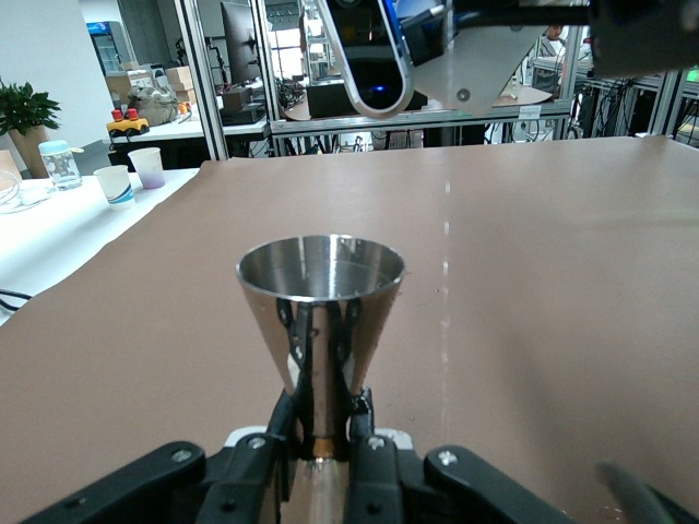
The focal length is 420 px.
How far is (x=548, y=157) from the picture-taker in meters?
0.982

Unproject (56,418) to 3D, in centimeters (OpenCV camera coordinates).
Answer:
(-27.1, 13.9, 38.4)

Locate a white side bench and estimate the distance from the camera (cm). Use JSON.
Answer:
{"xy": [64, 235], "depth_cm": 81.0}

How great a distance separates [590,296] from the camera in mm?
487

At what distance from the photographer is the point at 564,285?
512mm

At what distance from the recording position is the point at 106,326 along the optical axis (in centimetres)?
51.0

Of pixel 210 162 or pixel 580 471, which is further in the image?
pixel 210 162

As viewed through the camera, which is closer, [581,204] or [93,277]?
[93,277]

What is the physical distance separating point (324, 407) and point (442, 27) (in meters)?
0.166

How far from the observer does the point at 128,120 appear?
1.764 metres

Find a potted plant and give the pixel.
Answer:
(25, 116)

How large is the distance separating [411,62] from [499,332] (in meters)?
0.323

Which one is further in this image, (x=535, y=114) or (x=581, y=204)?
(x=535, y=114)

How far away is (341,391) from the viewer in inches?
4.95

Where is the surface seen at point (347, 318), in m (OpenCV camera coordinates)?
(-0.001, 0.013, 0.107)

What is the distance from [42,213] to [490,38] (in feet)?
3.523

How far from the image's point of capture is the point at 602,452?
1.025 feet

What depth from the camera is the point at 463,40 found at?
187 mm

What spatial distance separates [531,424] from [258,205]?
657mm
